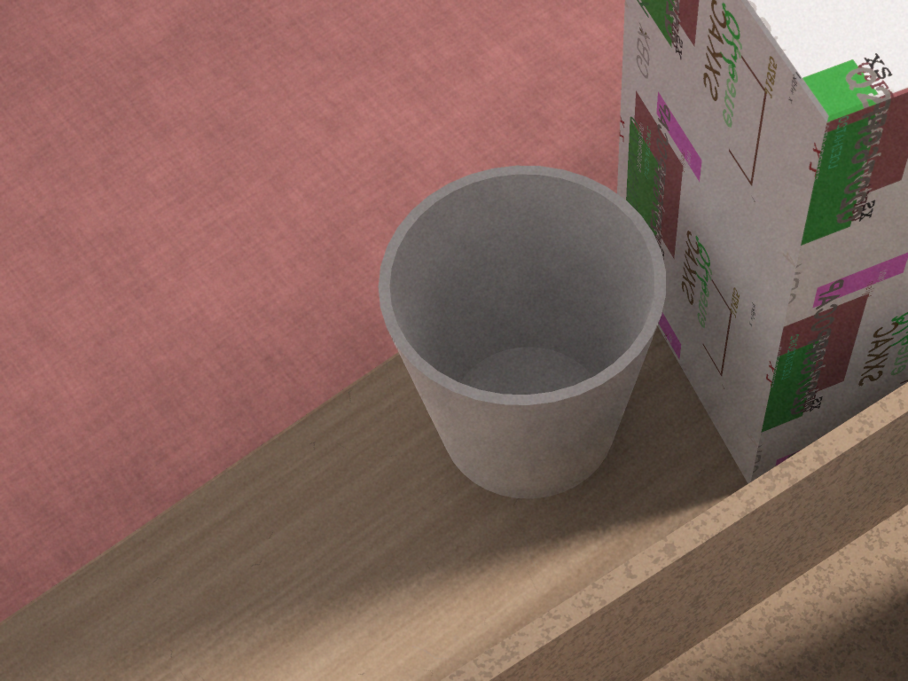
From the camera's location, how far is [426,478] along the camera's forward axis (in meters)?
0.478

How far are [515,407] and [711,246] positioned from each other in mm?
70

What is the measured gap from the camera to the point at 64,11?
1840 mm

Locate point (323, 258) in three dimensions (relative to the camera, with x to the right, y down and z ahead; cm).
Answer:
(-13.3, -8.3, 163.8)

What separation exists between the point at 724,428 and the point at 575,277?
0.063m

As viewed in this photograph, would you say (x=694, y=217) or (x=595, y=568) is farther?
(x=595, y=568)

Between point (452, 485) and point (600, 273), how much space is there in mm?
77

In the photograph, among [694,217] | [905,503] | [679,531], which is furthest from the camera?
[905,503]

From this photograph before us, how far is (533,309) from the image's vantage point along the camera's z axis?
1.581 feet

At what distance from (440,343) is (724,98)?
12.8 cm

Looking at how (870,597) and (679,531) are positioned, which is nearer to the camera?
(679,531)

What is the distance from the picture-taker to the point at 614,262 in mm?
447

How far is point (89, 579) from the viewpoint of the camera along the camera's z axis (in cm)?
46.8

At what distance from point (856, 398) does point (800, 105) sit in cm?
13.4

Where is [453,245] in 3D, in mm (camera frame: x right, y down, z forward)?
(0, -27, 452)

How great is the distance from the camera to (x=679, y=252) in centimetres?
45.2

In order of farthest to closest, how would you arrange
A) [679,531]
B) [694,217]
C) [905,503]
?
[905,503] → [694,217] → [679,531]

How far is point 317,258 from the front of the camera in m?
1.638

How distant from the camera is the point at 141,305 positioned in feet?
5.319

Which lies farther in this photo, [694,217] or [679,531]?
[694,217]

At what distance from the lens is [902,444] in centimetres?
41.4

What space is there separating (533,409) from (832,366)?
83 mm

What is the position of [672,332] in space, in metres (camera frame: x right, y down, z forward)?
(0.066, -0.002, 0.488)
